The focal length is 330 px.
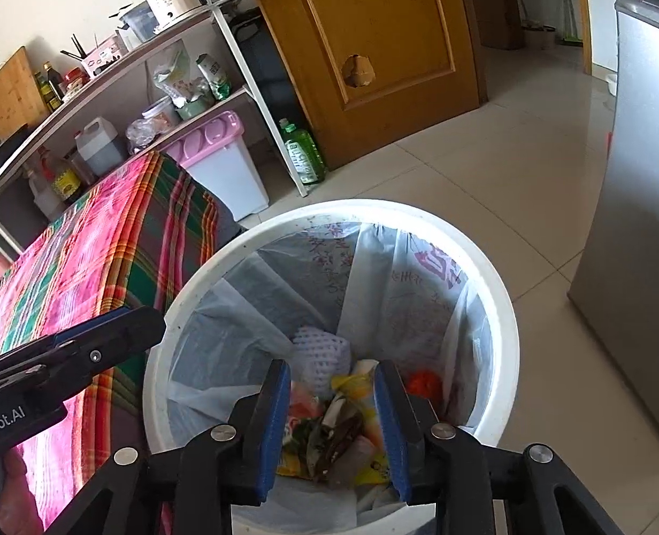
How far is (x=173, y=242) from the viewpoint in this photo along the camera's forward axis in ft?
1.187

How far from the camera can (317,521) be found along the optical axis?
13.4 cm

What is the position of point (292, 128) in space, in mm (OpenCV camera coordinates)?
(-123, -473, 1041)

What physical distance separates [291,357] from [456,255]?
19.4cm

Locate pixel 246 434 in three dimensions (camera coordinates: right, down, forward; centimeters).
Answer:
(-2.2, 4.3, 7.6)

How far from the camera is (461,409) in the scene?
226mm

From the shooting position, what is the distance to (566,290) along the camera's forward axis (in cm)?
60.6

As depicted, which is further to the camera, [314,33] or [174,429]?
[314,33]

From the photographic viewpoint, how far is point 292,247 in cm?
27.7

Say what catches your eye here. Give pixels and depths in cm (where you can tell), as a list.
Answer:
- pink plaid cloth [117,250]: 26.3 cm
- white foam net [319,353]
- orange scrap [424,382]: 28.7 cm
- pink-lidded bin [219,153]: 95.3 cm
- white trash bin [358,207]: 24.9 cm
- brownish wrapper [337,432]: 25.9 cm

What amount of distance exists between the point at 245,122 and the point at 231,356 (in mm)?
1214

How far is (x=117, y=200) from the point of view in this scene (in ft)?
1.170

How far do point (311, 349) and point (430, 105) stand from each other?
3.955 feet

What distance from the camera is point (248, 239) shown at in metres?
0.264

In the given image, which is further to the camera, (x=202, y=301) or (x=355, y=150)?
(x=355, y=150)

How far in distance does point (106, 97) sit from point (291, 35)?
2.609ft

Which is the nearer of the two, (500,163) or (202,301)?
(202,301)

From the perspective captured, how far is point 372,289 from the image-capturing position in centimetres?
28.4
